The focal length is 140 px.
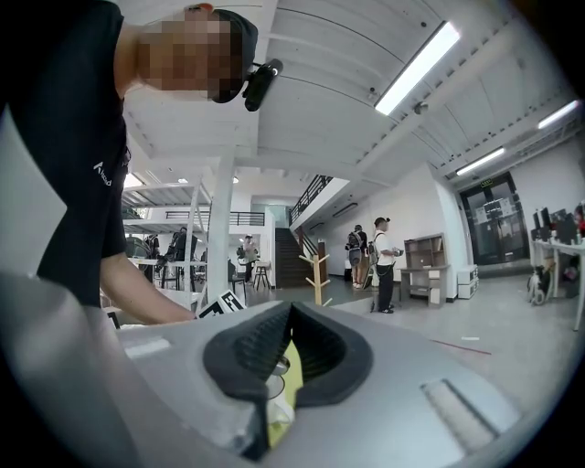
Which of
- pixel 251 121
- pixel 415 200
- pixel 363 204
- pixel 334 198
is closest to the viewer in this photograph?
pixel 251 121

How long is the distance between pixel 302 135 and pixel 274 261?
10.747ft

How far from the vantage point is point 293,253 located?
4.730m

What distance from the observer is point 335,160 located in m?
2.690

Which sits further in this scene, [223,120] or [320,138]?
[320,138]

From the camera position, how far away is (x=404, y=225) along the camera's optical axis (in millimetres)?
3015

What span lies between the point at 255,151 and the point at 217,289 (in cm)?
226.7

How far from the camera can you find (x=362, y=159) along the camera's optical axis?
259.3cm

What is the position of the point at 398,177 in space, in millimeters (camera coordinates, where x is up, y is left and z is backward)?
(1472, -2838, -3041)

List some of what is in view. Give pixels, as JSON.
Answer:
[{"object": "cup", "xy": [274, 377]}]

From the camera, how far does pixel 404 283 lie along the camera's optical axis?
255.0 cm

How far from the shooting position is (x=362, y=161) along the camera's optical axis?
2602 mm

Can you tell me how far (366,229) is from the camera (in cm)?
436.7

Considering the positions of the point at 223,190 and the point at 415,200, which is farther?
the point at 415,200

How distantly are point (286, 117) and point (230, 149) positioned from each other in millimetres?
1127

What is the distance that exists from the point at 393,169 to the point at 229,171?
360.1 cm

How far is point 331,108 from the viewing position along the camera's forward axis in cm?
154.5

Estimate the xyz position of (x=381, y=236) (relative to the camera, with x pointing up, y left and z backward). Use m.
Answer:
(-0.068, -1.569, -2.215)
